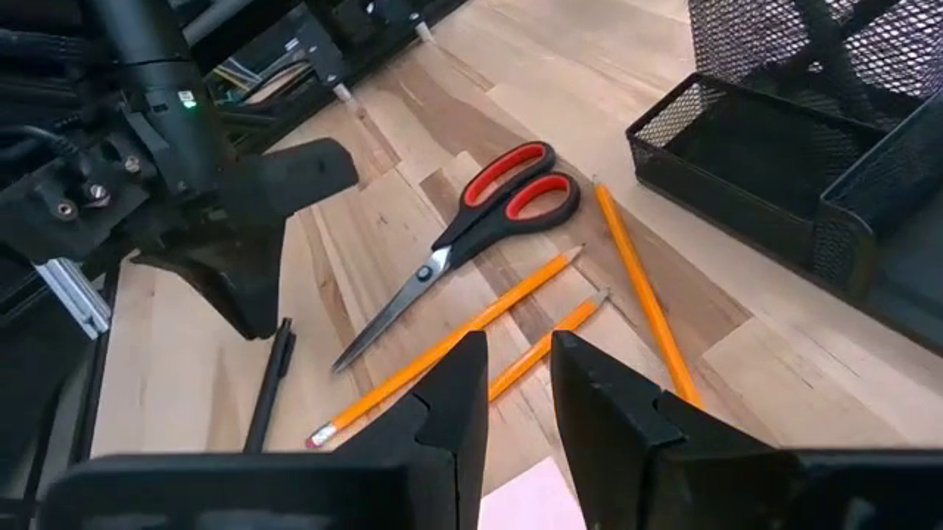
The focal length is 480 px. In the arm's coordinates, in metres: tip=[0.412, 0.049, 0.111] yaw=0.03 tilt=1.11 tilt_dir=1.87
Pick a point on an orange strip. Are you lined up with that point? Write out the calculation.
Orange strip: pixel (679, 373)
Spot straight below the gripper: (644, 476)
Gap right in the picture ~ 0.023 m
Gap up in the picture ~ 0.038 m
Picture right, in the arm's axes = (cos(yaw), sin(yaw)) = (cos(0.03), sin(0.03)) = (1.000, 0.030)
Picture up, in the arm's axes = (-sin(yaw), cos(yaw)) = (-0.030, 1.000)
Move = gap right * picture right + gap up * picture up = 0.023 * (1.000, 0.030) + 0.038 * (-0.030, 1.000) = (0.022, 0.039) m
Goal = tip + move = (0.412, 0.049) + (0.022, 0.039) = (0.434, 0.088) m
Distance to move = sqrt(0.022**2 + 0.039**2) = 0.045 m
Lined up (within 0.02 m)? 0.045 >= 0.02, so no
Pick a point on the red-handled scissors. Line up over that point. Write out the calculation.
Red-handled scissors: pixel (489, 220)
Spot straight below the gripper: (644, 476)
Gap right in the picture ~ -0.060 m
Gap up in the picture ~ 0.156 m
Picture right, in the arm's axes = (cos(yaw), sin(yaw)) = (cos(0.03), sin(0.03)) = (1.000, 0.030)
Picture up, in the arm's axes = (-sin(yaw), cos(yaw)) = (-0.030, 1.000)
Move = gap right * picture right + gap up * picture up = -0.060 * (1.000, 0.030) + 0.156 * (-0.030, 1.000) = (-0.065, 0.154) m
Goal = tip + move = (0.412, 0.049) + (-0.065, 0.154) = (0.347, 0.203) m
Distance to move = sqrt((-0.065)**2 + 0.154**2) = 0.167 m
Lined up to begin with (within 0.02 m)? 0.167 >= 0.02, so no
